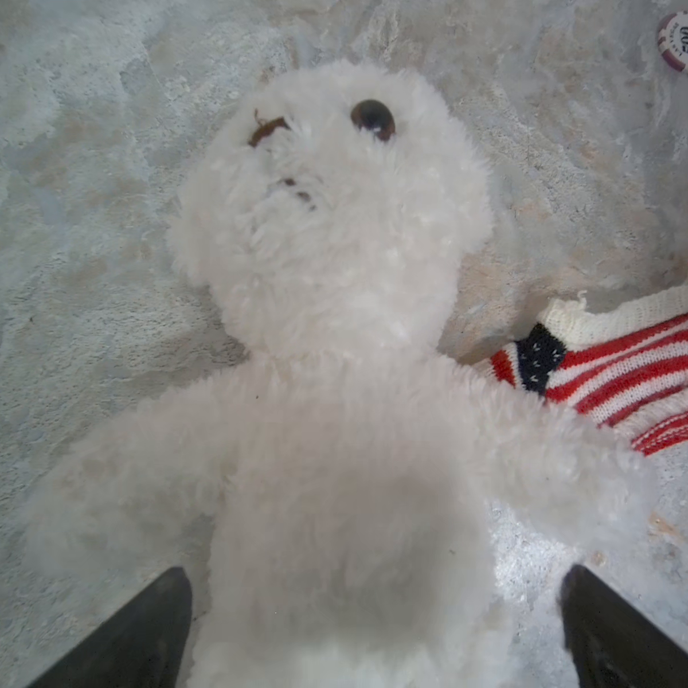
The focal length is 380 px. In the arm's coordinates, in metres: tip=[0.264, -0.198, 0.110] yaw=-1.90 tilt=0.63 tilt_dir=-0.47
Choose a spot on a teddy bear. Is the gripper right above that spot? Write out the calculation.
Teddy bear: at (337, 368)
Going straight down, the gripper lands at: (350, 506)
Offset right in the picture ≈ -0.008 m
Offset up in the picture ≈ 0.055 m
Picture right, in the arm's axes = (cos(yaw), sin(yaw)) = (cos(-1.90), sin(-1.90)) = (-0.323, -0.946)
Picture up, in the arm's axes = (-sin(yaw), cos(yaw)) = (0.946, -0.323)
Move = offset right · picture right + offset up · picture up = -0.008 · (-0.323, -0.946) + 0.055 · (0.946, -0.323) = (0.055, -0.010) m
Goal = tip + move = (0.264, -0.198) + (0.055, -0.010) = (0.319, -0.208) m
Length of the move = √(0.055² + (-0.010)²) = 0.056 m
Lined up (within 0.02 m)? 0.056 ≥ 0.02, so no
